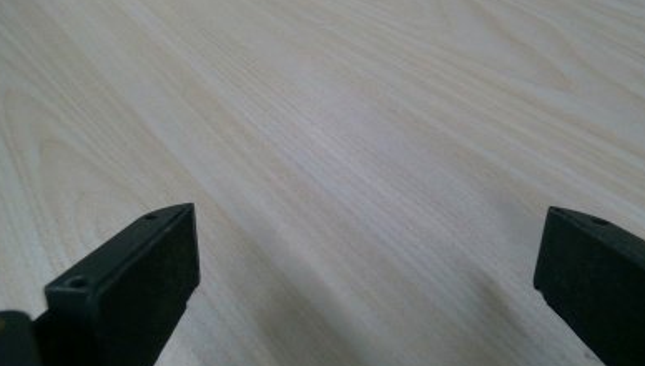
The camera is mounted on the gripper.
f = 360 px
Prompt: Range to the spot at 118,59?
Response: 0.180 metres

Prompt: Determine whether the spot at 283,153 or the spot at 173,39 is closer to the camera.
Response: the spot at 283,153

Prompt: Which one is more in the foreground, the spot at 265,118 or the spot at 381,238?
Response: the spot at 381,238

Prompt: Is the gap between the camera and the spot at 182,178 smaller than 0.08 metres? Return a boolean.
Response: false

